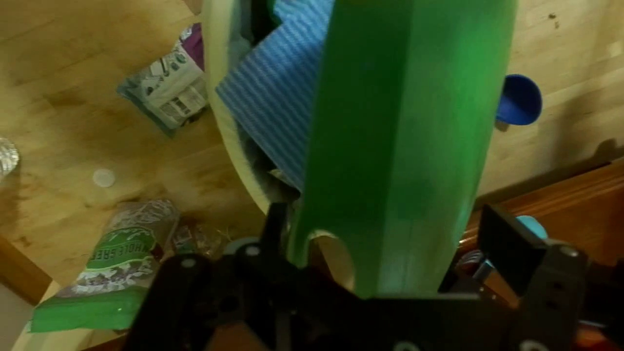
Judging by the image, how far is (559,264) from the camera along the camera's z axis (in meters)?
0.108

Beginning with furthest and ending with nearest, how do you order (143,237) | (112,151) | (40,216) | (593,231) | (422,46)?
(593,231) → (40,216) → (112,151) → (143,237) → (422,46)

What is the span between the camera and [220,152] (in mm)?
526

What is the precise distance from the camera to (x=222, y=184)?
0.555 meters

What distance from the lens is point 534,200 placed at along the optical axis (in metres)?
0.548

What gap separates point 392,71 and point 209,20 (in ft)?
0.556

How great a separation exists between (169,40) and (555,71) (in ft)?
1.766

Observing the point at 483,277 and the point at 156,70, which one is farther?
the point at 483,277

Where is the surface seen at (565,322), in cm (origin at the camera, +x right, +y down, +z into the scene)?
(5.4, 3.2, 7.8)

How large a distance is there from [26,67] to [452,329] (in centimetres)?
53.3

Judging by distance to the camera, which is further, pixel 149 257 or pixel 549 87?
pixel 549 87

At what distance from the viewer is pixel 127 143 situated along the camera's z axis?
49.6cm

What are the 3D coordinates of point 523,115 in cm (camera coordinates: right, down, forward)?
(30.2, -9.0, 51.9)

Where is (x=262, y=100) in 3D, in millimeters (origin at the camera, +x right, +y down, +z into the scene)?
(-34, -50, 233)

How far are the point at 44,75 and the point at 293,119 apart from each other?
37.9 centimetres

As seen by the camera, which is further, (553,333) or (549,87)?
(549,87)

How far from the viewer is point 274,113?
23.5 centimetres

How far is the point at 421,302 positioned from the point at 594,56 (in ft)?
2.001

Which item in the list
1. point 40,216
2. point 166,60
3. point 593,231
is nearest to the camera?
point 166,60

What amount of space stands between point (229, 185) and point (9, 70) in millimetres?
299

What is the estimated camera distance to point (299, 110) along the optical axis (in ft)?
0.764

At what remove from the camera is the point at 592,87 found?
55.0 cm

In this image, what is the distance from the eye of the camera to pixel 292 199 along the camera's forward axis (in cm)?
36.6
